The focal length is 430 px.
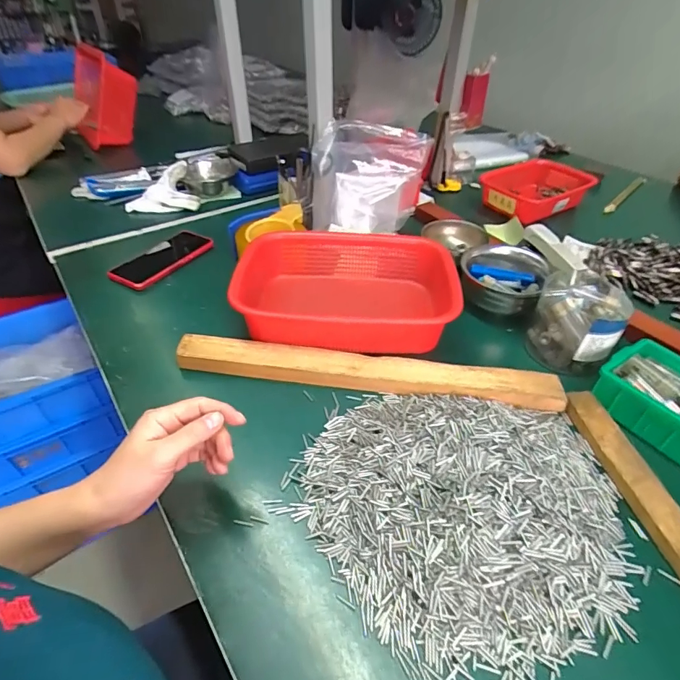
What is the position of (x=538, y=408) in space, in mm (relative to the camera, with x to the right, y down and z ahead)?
(221, 76, 477)

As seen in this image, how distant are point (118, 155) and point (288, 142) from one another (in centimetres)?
46.9

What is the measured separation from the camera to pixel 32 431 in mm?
829

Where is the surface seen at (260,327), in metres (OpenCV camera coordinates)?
(-0.095, -0.015, 0.517)

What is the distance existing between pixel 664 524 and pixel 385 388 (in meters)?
0.281

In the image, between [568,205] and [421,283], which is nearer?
[421,283]

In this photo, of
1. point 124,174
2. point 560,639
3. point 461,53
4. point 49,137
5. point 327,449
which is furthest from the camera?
point 49,137

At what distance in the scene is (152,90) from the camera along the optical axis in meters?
1.692

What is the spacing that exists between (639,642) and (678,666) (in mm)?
26

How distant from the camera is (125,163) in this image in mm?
1071

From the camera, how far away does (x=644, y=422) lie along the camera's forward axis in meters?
0.451

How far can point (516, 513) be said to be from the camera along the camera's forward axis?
0.365 meters

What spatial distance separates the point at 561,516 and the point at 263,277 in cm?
48.8

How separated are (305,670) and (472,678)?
118 mm

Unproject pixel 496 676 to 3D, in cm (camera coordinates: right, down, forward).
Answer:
(11.0, 23.7, 30.3)

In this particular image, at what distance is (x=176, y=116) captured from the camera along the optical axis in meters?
1.425

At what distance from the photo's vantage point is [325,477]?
1.360ft

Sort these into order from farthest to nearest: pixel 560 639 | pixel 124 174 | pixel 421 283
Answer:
pixel 124 174 > pixel 421 283 > pixel 560 639

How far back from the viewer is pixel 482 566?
340 mm

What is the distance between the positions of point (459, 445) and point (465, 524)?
78 millimetres

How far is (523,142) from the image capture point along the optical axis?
1076 mm

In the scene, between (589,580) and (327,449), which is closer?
(589,580)

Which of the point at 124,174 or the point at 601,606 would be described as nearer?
the point at 601,606
